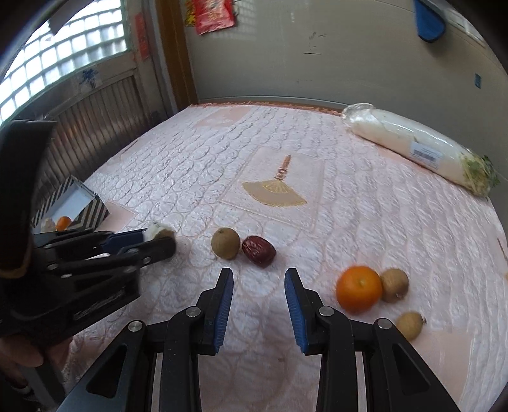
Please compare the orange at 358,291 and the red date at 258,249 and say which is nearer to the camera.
orange
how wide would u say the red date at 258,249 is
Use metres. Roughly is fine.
0.03
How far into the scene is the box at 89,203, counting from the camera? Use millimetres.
185
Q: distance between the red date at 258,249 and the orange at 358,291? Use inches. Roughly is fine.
3
